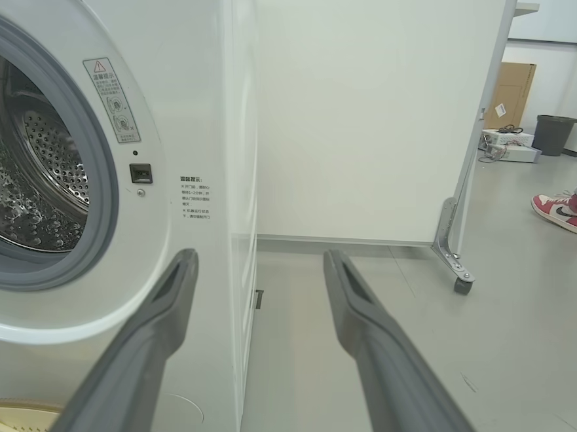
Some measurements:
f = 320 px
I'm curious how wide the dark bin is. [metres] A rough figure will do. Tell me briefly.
Maybe 0.24m.
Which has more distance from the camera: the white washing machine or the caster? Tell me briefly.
That's the caster.
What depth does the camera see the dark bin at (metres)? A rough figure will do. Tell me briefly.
Its depth is about 2.29m.
